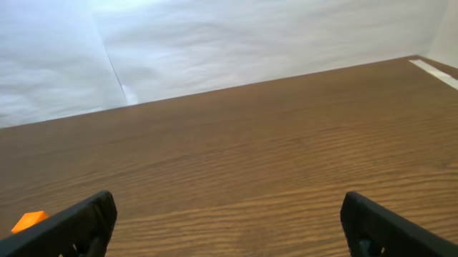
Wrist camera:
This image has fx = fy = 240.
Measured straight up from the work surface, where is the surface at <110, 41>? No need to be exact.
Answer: 17 cm
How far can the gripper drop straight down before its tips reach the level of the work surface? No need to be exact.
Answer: 18 cm
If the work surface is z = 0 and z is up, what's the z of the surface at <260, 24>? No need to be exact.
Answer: 15 cm
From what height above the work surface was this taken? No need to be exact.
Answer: 25 cm
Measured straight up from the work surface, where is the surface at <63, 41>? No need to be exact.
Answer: 18 cm
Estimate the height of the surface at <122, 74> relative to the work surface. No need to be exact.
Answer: 9 cm
